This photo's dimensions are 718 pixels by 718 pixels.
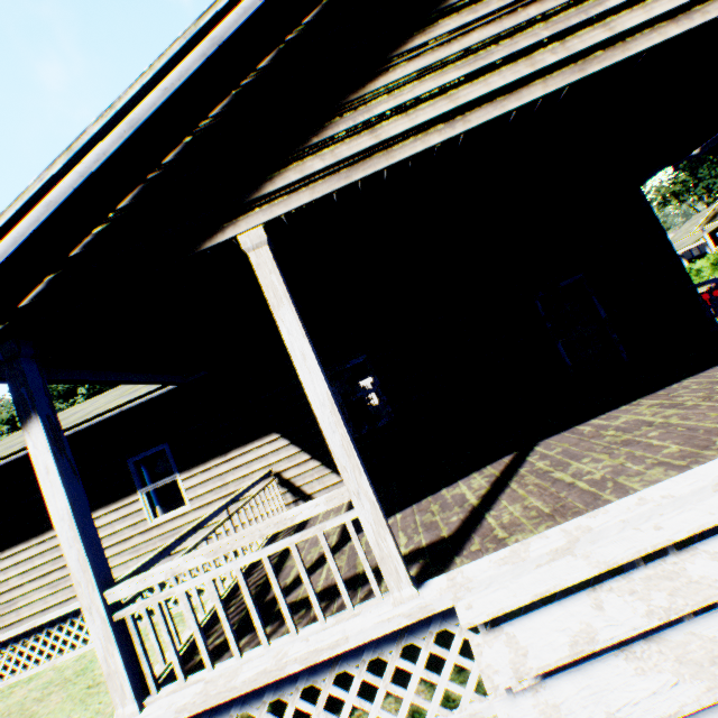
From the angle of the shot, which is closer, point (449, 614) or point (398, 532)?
point (449, 614)

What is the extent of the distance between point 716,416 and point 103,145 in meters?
6.41

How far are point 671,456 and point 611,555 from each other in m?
1.63

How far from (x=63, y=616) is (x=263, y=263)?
1022cm

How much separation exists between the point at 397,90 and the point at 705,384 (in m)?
5.48

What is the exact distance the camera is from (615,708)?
2.00 m

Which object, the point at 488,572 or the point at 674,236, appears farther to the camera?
the point at 674,236

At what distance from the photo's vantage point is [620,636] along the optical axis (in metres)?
2.20

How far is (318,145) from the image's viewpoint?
10.7 feet

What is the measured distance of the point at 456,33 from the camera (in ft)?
10.7

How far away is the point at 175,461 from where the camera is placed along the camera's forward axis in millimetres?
8195

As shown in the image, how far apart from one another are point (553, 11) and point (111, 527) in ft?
37.0

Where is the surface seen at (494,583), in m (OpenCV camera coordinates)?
(1.05, 1.74, 2.78)

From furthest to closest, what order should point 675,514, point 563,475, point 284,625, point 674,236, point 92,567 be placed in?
point 674,236 > point 563,475 > point 284,625 > point 92,567 > point 675,514

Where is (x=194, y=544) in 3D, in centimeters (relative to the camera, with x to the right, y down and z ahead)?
(-209, 236, 457)

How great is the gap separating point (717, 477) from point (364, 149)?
3921mm

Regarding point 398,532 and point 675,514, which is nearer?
point 675,514

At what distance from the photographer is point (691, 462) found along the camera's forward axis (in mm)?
3246

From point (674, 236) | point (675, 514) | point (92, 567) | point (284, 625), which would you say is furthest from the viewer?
point (674, 236)

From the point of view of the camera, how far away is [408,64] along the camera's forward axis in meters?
3.28

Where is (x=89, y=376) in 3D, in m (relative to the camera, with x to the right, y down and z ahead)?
(-3.55, 0.23, 4.72)

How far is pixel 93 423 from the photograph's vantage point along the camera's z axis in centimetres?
711

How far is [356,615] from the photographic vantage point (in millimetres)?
2977
